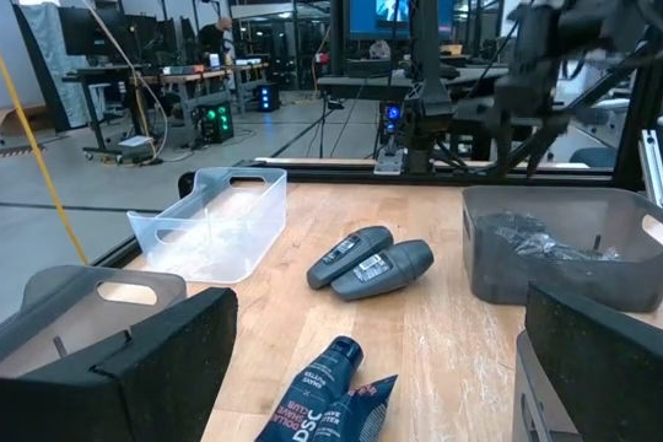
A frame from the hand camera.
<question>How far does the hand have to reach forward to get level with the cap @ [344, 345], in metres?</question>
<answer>0.165</answer>
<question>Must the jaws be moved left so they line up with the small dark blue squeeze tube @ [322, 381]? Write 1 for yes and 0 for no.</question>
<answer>1</answer>
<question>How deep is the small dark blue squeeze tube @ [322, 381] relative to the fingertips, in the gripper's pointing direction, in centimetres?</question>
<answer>13.2</answer>
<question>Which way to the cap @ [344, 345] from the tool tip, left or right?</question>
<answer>left</answer>
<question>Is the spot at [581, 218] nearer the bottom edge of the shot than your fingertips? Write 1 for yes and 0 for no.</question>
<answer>0</answer>
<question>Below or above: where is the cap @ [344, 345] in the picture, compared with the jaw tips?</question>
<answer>below</answer>
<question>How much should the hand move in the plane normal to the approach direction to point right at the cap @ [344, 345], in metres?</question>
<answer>0.010 left, 0.141 down</answer>
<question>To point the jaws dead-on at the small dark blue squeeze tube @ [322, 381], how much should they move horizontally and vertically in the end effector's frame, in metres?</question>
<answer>0.026 left, 0.146 down</answer>
